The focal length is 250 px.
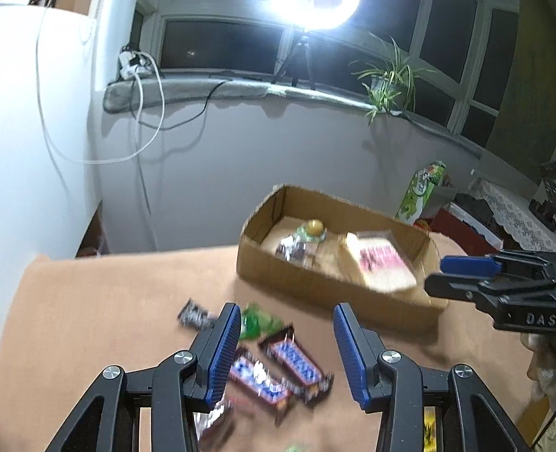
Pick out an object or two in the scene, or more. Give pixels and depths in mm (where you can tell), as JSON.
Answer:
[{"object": "worktop", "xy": [100, 320], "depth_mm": 211}, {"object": "wall cables", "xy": [140, 98]}]

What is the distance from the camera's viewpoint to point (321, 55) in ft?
3.945

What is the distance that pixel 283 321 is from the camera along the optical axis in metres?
0.261

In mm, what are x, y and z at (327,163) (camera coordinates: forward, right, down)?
(771, 154, -200)

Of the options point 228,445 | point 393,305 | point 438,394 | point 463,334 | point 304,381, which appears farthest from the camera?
point 463,334

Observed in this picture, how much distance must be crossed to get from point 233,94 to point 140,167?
0.314 meters

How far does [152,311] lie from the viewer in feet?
0.783

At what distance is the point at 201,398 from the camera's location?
0.195ft

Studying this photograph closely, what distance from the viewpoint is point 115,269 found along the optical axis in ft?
0.891

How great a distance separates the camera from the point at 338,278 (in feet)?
0.791

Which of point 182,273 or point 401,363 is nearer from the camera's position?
point 401,363

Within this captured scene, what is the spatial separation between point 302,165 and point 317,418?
679mm

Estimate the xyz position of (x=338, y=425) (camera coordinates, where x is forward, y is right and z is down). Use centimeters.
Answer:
(17.0, 5.3, 17.9)

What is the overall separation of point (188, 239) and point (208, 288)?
0.547 m

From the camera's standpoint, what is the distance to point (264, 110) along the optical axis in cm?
62.4

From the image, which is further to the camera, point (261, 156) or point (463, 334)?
point (261, 156)

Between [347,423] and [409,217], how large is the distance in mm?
937

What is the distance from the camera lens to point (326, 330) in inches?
10.24
